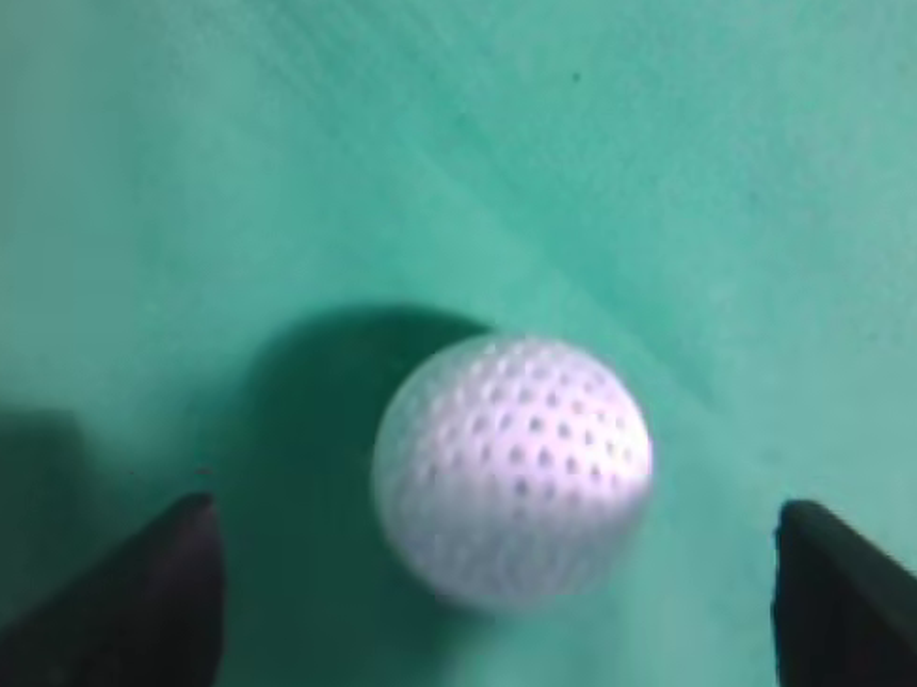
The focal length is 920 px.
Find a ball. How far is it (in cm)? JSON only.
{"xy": [514, 456], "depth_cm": 13.3}
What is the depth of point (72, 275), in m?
0.17
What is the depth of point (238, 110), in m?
0.17
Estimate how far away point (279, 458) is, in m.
0.17
